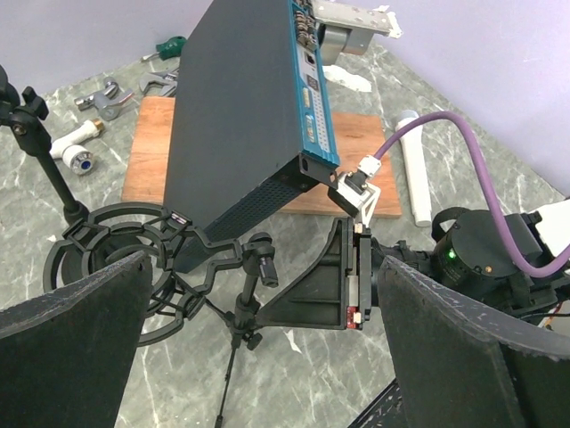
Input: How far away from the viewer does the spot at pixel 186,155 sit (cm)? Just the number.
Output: 51.7
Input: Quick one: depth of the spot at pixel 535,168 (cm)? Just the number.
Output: 79.5
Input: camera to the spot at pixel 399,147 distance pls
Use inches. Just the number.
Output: 28.5
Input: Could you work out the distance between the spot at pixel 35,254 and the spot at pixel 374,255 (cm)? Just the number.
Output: 44.8
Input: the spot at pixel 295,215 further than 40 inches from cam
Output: no
